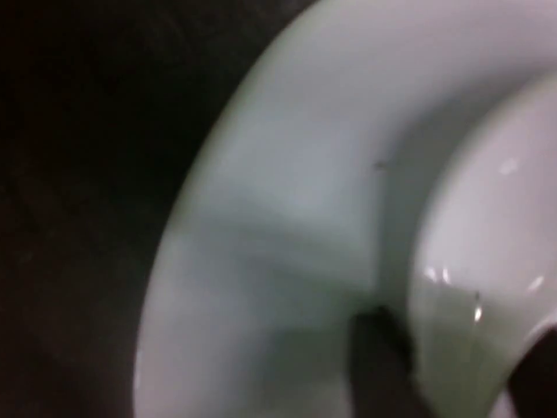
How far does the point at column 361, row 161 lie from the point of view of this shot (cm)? Its depth is about 10.9 cm.
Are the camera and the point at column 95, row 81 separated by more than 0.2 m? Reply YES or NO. NO.
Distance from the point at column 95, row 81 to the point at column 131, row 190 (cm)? Looks like 2.5 cm.
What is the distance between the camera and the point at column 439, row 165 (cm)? Around 11.4 cm.
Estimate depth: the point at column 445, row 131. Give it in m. Roughly 0.112 m from the viewpoint.
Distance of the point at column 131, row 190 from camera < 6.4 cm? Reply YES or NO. NO.
